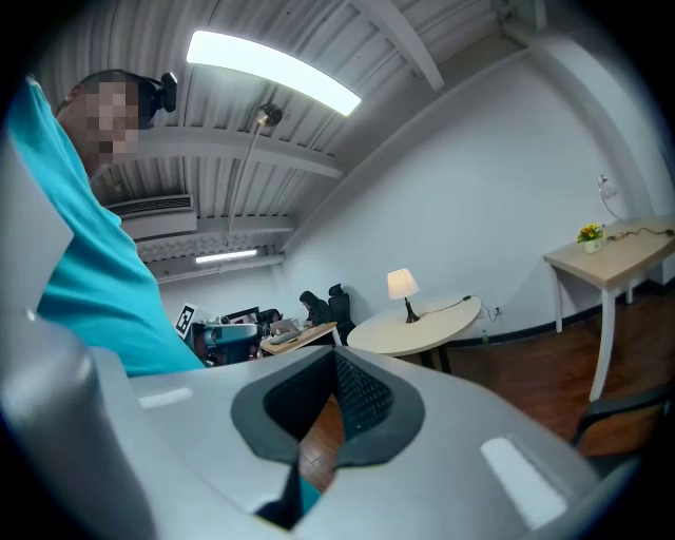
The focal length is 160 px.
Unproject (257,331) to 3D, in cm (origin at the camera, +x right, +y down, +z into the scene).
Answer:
(-12.5, 10.6, 22.6)

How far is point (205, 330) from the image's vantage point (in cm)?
22.9

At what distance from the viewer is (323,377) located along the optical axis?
93 mm

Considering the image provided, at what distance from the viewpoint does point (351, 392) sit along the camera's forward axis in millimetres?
81

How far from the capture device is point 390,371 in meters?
0.075

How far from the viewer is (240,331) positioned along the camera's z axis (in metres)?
0.227

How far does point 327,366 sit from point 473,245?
6.640ft

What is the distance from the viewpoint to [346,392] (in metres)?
0.086

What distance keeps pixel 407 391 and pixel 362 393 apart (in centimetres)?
2.9

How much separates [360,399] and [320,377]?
0.094 feet

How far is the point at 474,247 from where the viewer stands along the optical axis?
142.4 centimetres

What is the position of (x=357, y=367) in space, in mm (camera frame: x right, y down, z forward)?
(12, 59, 82)

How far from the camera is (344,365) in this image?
0.306ft

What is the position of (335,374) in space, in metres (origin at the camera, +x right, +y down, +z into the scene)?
(-0.001, 0.077, 0.098)

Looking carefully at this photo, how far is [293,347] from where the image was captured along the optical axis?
4.679 ft
